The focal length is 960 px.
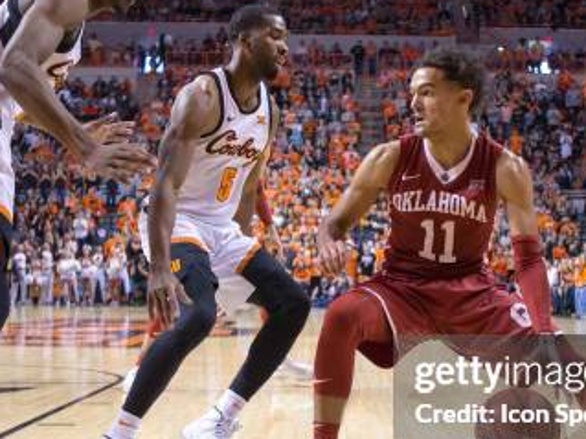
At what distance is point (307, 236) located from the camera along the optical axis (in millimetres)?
20287

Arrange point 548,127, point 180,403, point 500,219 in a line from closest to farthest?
point 180,403, point 500,219, point 548,127

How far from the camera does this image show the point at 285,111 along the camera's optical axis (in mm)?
25945

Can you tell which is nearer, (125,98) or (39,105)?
(39,105)

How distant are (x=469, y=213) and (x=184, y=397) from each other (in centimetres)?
324

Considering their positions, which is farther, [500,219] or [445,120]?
[500,219]

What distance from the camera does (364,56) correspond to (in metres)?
29.1

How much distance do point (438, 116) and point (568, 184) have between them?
2112cm

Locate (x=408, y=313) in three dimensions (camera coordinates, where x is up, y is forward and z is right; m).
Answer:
(-0.36, 3.65, 0.44)

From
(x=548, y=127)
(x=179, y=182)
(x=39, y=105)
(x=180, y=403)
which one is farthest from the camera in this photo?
(x=548, y=127)

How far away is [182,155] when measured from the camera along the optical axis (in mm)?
3685

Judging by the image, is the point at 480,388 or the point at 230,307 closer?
the point at 230,307

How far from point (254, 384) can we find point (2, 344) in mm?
7280

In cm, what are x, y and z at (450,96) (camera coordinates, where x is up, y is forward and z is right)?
(49, 385, 63)

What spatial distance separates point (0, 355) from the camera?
365 inches

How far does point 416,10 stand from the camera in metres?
31.2

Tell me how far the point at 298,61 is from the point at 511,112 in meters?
6.72

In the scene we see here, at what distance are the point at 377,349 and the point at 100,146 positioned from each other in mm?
1471

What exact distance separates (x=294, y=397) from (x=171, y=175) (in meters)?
3.26

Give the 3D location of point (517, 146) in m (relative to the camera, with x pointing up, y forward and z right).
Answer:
(1.85, 24.40, 5.65)

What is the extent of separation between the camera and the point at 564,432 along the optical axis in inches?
194

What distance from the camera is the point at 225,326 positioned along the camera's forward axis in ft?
46.1

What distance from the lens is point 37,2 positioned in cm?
294
